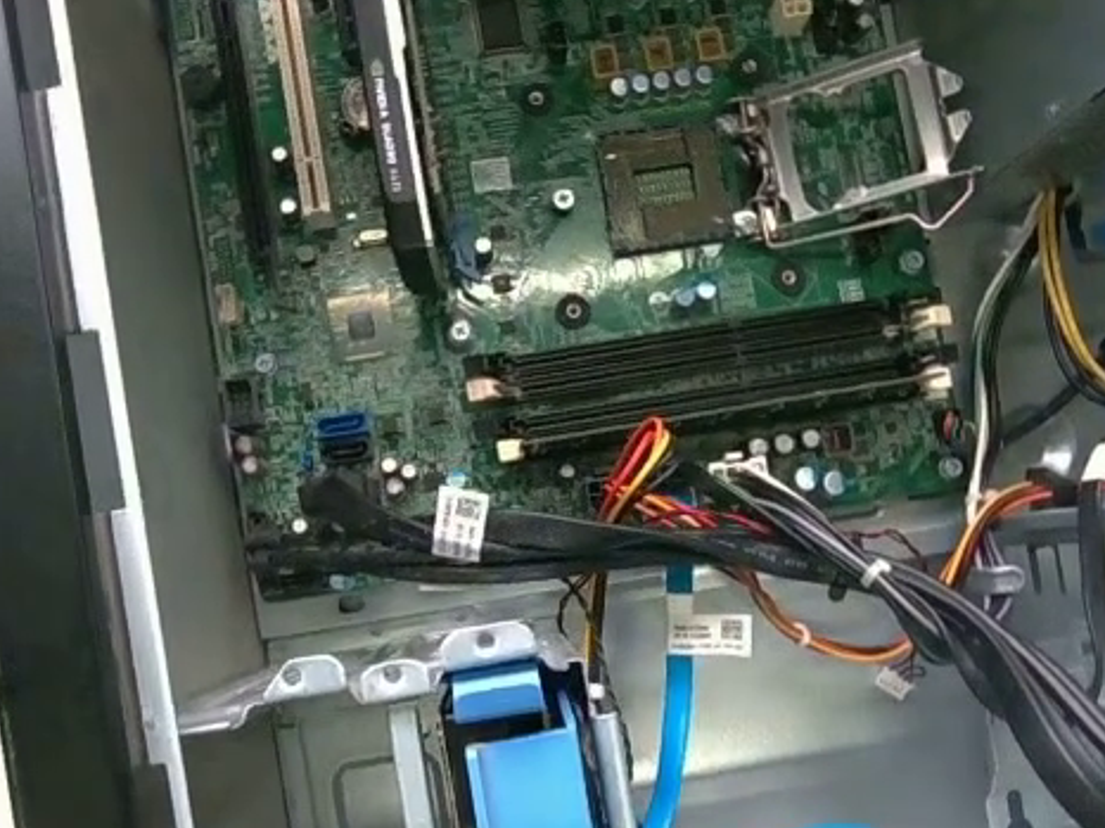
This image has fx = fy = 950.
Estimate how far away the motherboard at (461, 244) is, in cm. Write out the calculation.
True size ≈ 24.6 cm
Edge pixels: (205, 244), (925, 244)
Size in pixels = 925 − 205 = 720 px
Distance from the camera = focal length × true size ÷ size in pixels = 950 × 24.6 ÷ 720 = 32.5 cm
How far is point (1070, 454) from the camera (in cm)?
32.8
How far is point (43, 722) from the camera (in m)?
0.156
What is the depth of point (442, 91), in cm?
32.3
